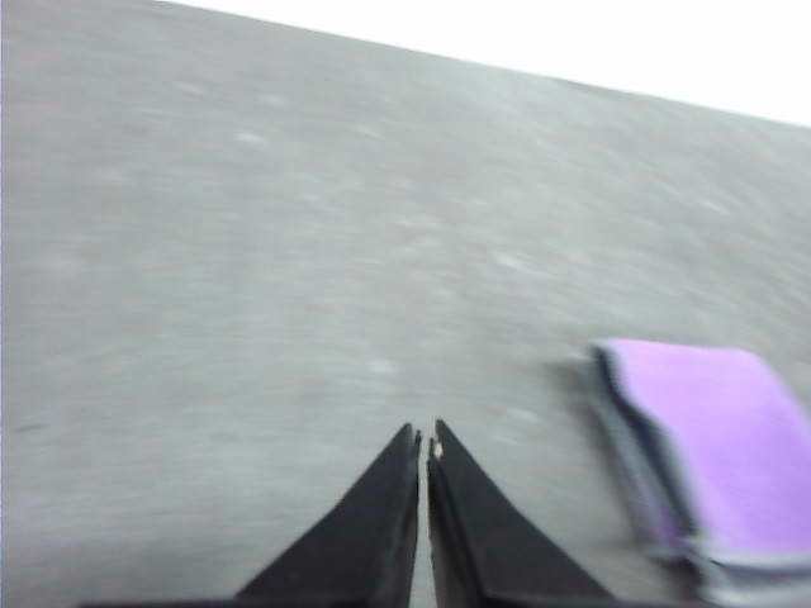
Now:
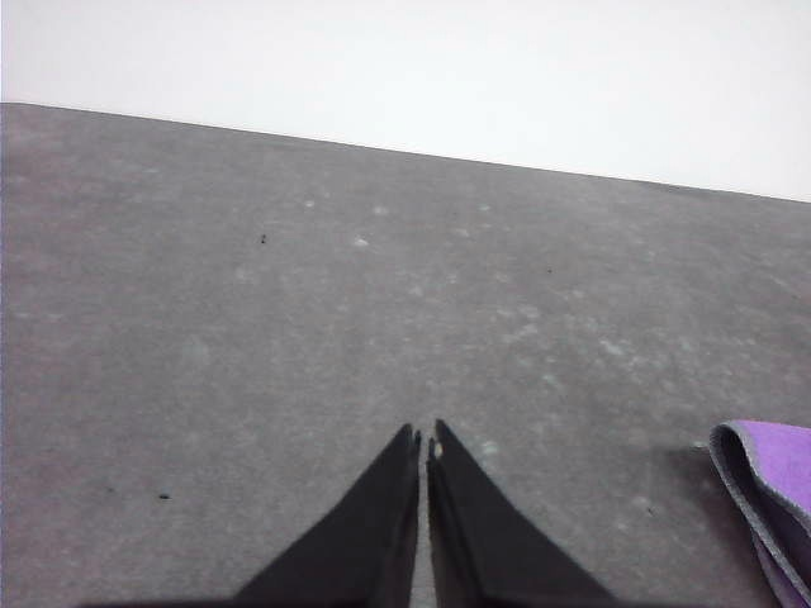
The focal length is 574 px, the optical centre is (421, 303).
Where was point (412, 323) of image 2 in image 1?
[305, 234]
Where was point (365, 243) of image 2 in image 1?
[255, 140]
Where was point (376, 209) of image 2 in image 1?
[268, 98]
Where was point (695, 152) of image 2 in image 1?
[606, 49]
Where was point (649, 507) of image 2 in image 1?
[529, 419]
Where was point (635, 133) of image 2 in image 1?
[549, 24]
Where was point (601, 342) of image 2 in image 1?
[497, 254]
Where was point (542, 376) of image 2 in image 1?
[438, 291]
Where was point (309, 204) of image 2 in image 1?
[190, 89]
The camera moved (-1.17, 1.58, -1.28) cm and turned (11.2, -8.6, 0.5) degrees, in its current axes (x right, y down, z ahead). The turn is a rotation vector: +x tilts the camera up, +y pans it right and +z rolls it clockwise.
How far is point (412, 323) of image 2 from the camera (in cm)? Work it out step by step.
Match in image 1: (305, 234)
Lens distortion: small
With the camera's turn undone = (305, 234) rotated by (-11.2, 8.6, -0.5) degrees = (393, 348)
Parallax in y = 348 - 323 = 25 px
Pixels from centre = 348 - 303 = 45 px
Depth = (focal length * move down - pixels from centre * move ahead) / parallax = (574 * 1.58 - 45 * (-1.28)) / 25 = (906.92 - (-57.6)) / 25 = 964.52 / 25 = 38.6 cm
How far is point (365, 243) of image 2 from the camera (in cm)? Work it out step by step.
Match in image 1: (255, 140)
Lens distortion: small
With the camera's turn undone = (255, 140) rotated by (-11.2, 8.6, -0.5) degrees = (349, 261)
Parallax in y = 261 - 243 = 18 px
Pixels from centre = 261 - 303 = -42 px
Depth = (focal length * move down - pixels from centre * move ahead) / parallax = (574 * 1.58 - (-42) * (-1.28)) / 18 = (906.92 - 53.76) / 18 = 853.16 / 18 = 47.4 cm
